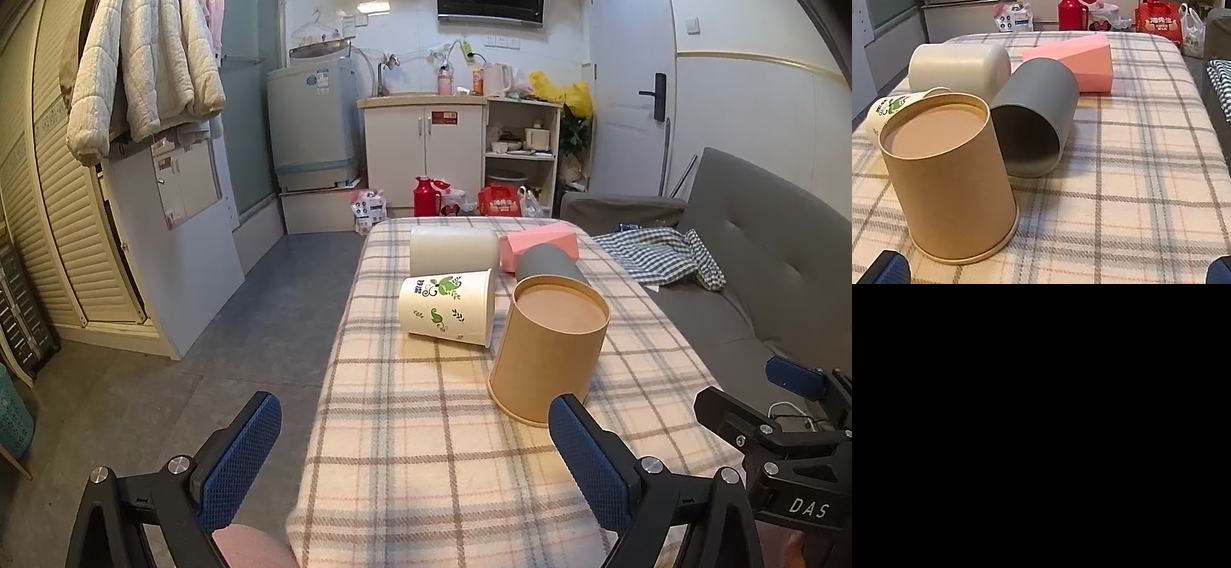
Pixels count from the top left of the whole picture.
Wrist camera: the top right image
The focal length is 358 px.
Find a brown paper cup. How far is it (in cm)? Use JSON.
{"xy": [950, 177], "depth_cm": 19.5}
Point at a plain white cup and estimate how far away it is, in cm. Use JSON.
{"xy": [960, 65], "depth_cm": 35.6}
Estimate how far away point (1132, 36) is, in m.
0.559
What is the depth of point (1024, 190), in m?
0.287
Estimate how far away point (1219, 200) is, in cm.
26.5
